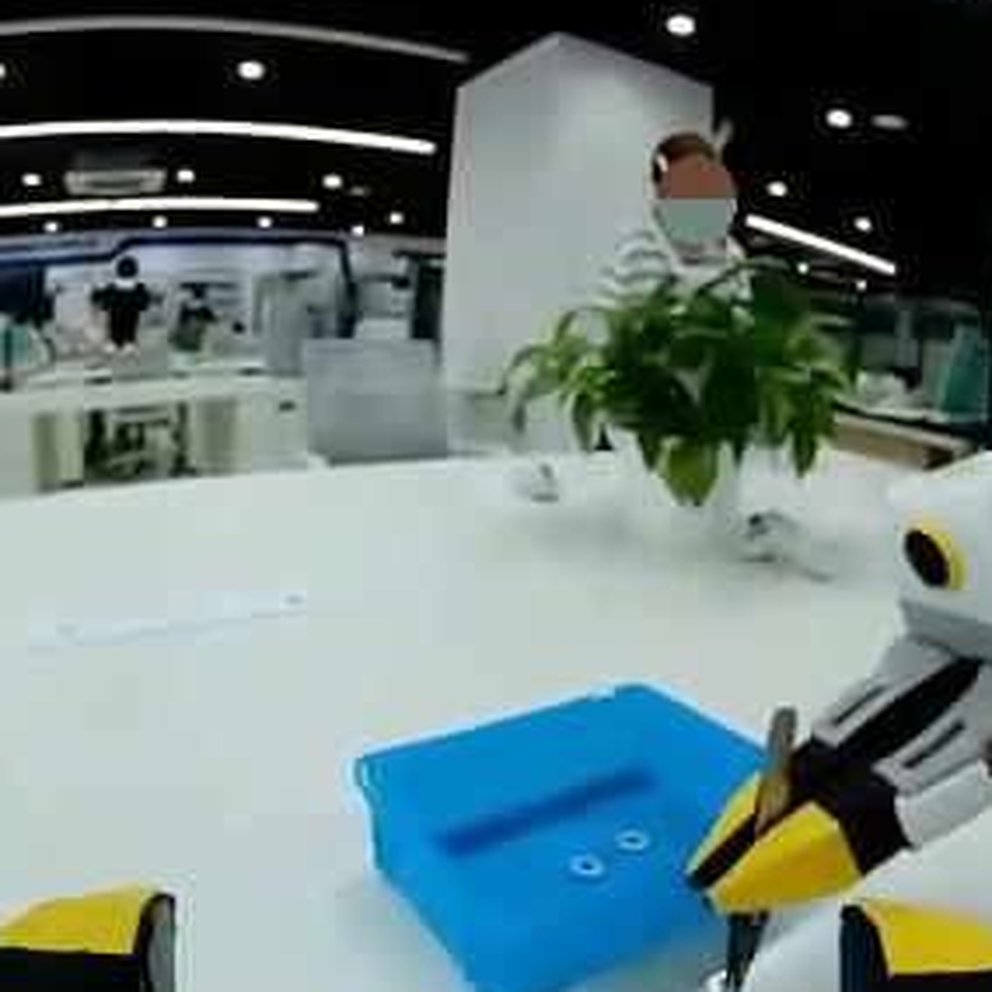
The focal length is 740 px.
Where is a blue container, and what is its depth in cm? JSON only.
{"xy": [539, 836], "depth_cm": 33.3}
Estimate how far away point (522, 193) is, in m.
3.121
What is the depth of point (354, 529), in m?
0.846
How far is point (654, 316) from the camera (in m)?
0.763
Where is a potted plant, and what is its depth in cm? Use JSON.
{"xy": [710, 372], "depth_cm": 71.5}
